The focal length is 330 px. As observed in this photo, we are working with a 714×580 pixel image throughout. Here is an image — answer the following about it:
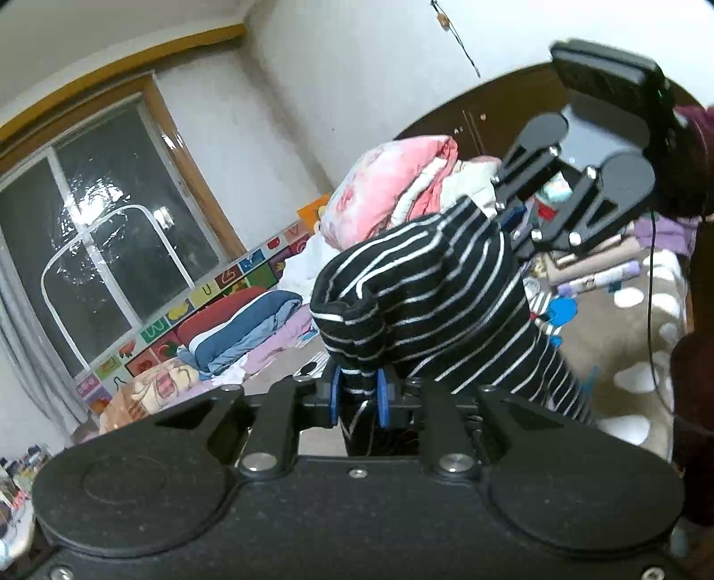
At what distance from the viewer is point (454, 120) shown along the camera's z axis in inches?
49.93

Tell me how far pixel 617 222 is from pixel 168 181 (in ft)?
6.676

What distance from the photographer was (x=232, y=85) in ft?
5.967

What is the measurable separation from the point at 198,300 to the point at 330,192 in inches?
43.90

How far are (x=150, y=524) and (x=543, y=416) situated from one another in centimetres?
8.8

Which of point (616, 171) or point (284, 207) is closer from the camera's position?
point (616, 171)

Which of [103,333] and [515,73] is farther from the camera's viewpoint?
[103,333]

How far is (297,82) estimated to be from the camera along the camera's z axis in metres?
1.784

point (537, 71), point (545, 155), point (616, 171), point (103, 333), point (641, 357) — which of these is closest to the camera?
point (616, 171)

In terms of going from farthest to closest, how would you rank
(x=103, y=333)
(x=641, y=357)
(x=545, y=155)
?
(x=103, y=333) > (x=641, y=357) > (x=545, y=155)

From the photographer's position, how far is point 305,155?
6.912 feet

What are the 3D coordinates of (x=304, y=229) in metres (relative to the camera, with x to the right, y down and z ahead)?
(-0.342, -0.359, 2.040)

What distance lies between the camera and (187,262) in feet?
5.532

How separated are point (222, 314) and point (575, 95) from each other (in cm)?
163.4

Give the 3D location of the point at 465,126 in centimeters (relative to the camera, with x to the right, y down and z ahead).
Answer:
(44.9, -67.9, 124.0)

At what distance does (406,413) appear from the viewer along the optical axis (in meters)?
0.103

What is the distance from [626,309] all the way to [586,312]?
0.092 meters

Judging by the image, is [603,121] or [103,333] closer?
[603,121]

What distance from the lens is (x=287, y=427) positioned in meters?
0.076

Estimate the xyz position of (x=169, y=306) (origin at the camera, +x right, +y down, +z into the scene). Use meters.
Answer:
(-1.006, 0.104, 1.563)

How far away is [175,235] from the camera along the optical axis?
165.5cm

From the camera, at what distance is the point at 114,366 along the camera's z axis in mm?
1340

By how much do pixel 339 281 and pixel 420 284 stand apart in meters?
0.033
